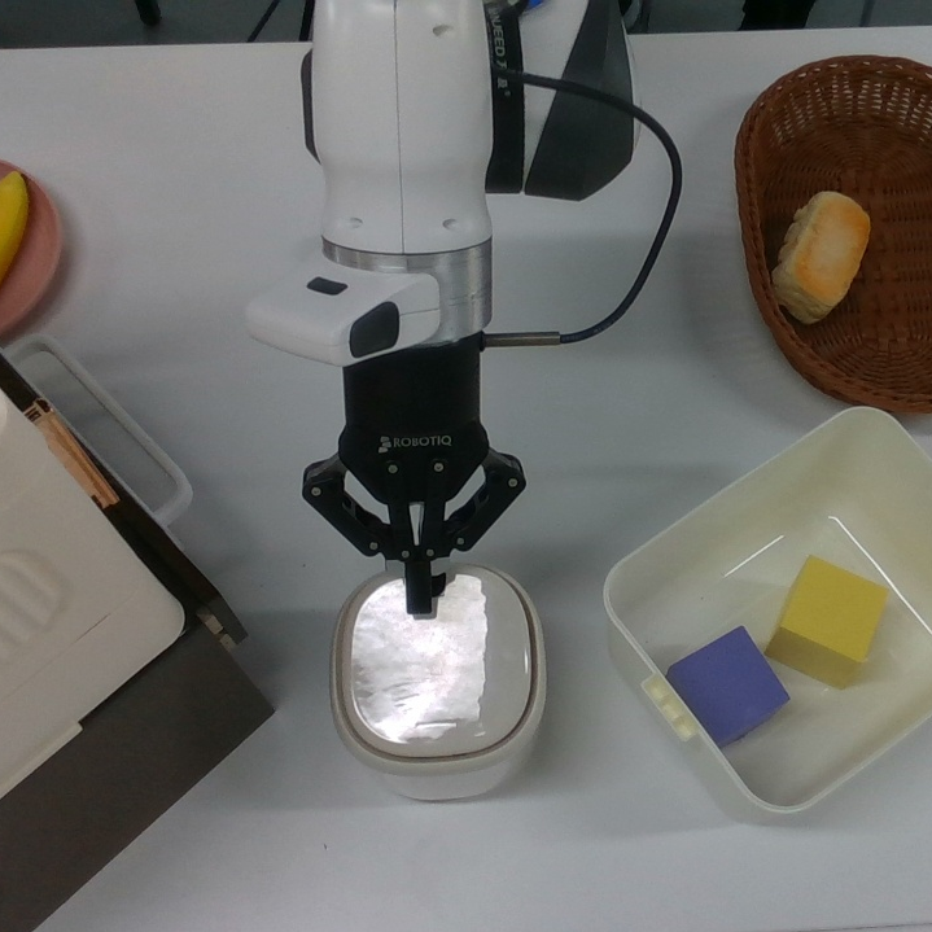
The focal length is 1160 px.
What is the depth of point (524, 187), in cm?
66.7
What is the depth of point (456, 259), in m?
0.576
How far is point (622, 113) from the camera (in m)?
0.635
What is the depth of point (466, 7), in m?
0.538
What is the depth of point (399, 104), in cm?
53.5
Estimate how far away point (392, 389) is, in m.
0.602
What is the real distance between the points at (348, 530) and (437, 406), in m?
0.101
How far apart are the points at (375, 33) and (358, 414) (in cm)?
19.5
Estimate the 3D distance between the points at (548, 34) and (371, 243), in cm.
15.9
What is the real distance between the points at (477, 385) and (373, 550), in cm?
11.6
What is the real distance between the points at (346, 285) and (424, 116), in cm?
8.9
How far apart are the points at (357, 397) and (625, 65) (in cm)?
23.4
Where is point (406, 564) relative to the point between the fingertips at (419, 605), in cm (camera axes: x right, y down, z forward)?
-0.5, -2.7, -2.2
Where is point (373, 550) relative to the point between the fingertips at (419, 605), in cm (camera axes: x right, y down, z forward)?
-2.2, -3.6, -3.7
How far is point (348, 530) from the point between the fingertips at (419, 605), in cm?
7.4
